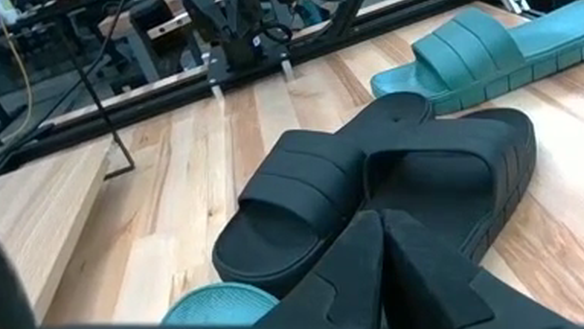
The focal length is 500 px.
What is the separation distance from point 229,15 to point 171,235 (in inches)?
9.29

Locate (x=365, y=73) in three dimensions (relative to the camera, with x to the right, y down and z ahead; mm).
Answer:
(95, -117, 626)

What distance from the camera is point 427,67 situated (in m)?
0.481

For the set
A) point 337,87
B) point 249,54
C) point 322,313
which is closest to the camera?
point 322,313

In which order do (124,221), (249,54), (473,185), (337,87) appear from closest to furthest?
(473,185) → (124,221) → (337,87) → (249,54)

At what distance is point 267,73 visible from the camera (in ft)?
2.448

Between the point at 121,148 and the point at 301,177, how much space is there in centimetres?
35.4

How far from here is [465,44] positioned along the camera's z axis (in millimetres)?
452

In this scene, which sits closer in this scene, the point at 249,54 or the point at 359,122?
the point at 359,122

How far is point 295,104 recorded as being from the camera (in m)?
0.616

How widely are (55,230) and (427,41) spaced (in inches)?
15.08

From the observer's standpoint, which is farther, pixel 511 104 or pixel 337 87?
pixel 337 87

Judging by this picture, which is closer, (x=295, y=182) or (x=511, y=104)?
(x=295, y=182)

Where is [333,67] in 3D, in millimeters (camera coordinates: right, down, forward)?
(58, -135, 682)

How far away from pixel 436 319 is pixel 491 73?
0.432m

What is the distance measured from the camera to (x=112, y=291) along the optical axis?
40.7 centimetres

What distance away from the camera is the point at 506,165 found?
0.301m

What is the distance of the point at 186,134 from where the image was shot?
64.7 cm

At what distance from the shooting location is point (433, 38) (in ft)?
1.605

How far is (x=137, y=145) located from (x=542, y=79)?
1.630 feet

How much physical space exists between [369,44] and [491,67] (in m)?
0.292

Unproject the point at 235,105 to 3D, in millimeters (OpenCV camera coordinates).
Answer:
(-75, -80, 680)

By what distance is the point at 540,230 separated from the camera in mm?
302
